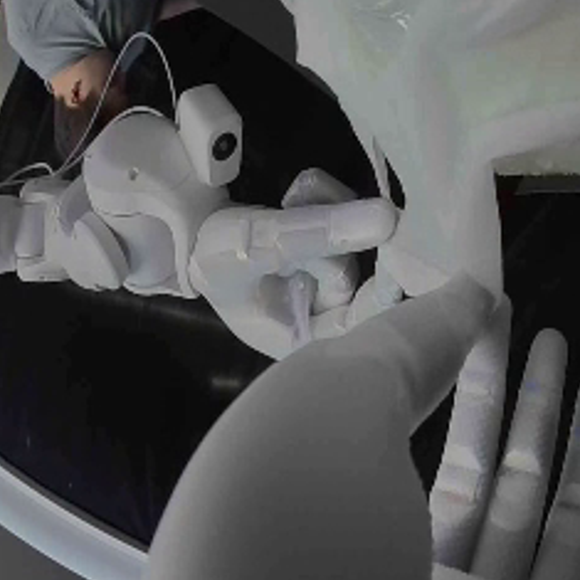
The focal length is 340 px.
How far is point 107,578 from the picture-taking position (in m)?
1.093

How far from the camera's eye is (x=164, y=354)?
117.3cm

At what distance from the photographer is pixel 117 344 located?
1.168 m

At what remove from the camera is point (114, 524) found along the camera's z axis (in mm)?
1281

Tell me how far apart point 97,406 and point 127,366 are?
19.5cm

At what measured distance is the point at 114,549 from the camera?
1.210 metres

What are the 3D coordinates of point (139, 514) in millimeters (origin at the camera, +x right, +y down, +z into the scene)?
(-695, 705, 1273)

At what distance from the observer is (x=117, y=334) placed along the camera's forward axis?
3.816 ft

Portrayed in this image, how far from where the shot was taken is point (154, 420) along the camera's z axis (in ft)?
3.961

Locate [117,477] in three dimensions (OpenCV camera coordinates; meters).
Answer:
(-0.747, 0.551, 1.241)

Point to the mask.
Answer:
(413,16)

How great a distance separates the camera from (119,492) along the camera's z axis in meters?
1.251
